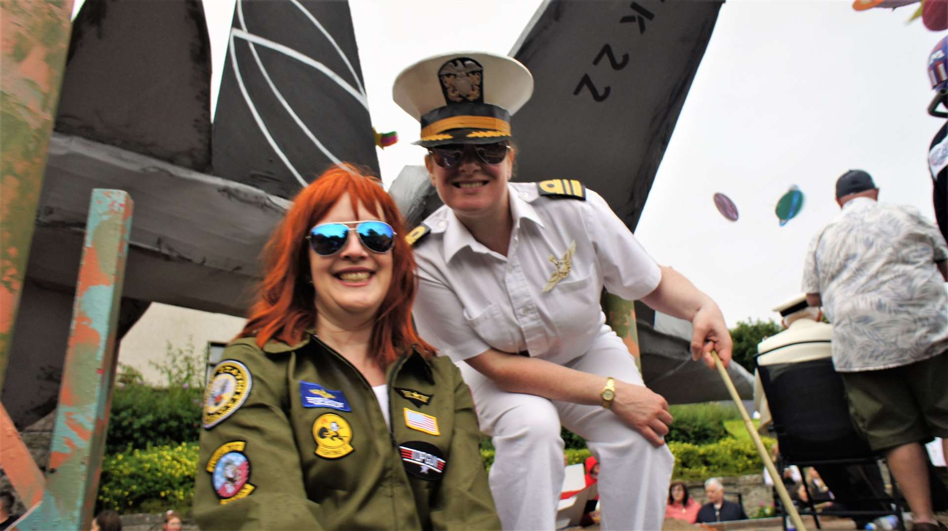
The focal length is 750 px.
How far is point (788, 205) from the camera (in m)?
4.533
